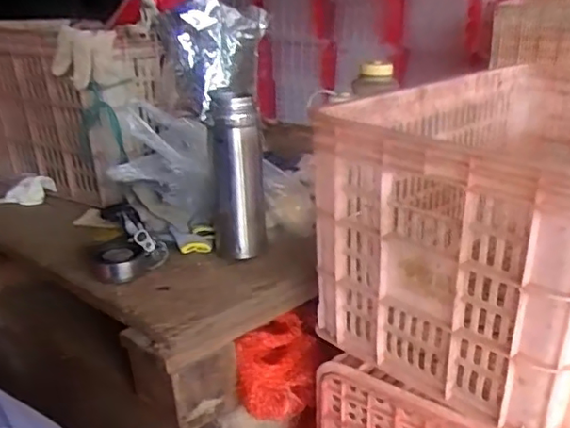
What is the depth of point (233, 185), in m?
0.81
